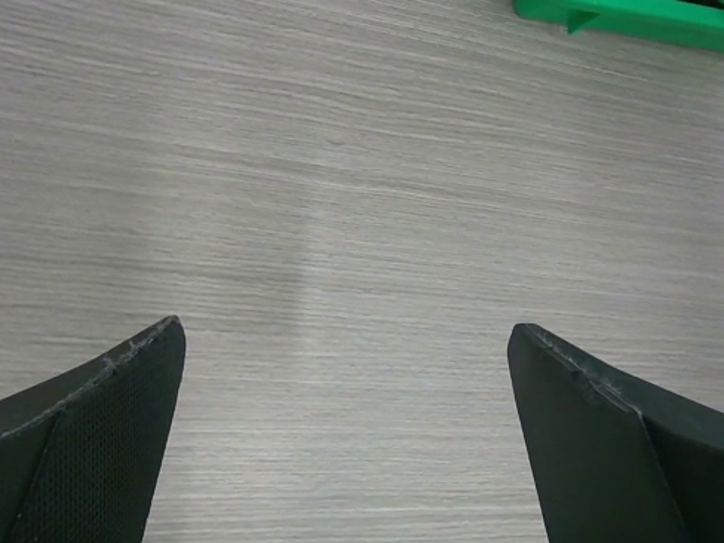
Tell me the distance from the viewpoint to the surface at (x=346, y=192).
Around 34.9 centimetres.
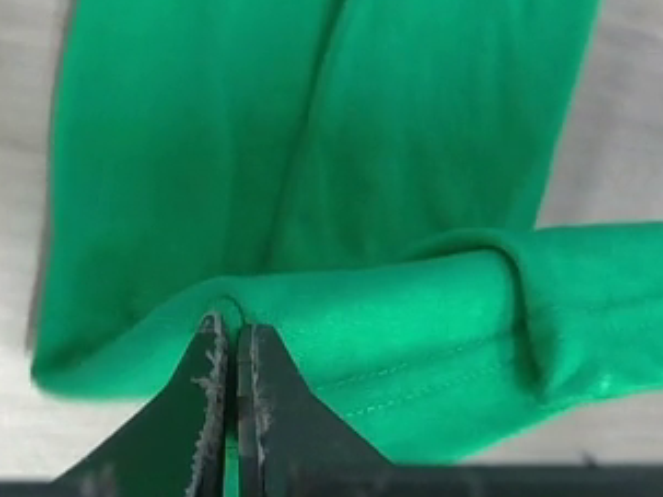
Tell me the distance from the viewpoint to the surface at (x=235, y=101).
Around 28.6 centimetres.
